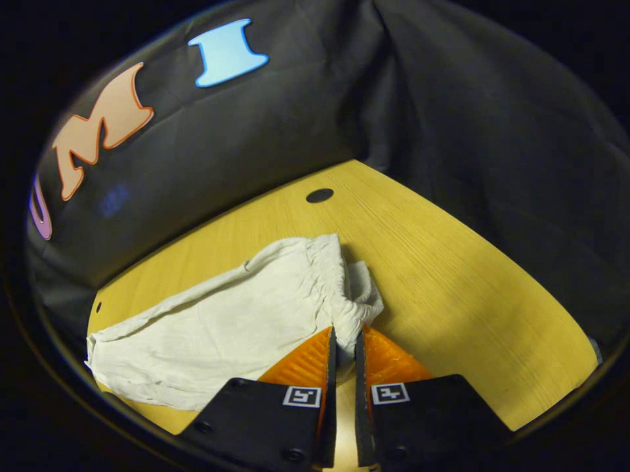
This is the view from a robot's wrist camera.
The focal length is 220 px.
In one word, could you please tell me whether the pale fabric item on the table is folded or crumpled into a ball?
Folded
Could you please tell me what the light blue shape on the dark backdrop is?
The letter I
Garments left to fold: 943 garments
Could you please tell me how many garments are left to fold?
943 garments
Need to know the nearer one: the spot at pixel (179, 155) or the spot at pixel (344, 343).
The spot at pixel (344, 343), by the look of it.
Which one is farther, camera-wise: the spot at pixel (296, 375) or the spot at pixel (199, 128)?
The spot at pixel (199, 128) sits farther back.
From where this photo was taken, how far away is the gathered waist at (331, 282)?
0.169 m, roughly.
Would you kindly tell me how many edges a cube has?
12 edges
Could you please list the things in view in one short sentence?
A pale garment, a wooden table, a dark cloth backdrop with colourful letters, and a gripper with orange fingers are in view.
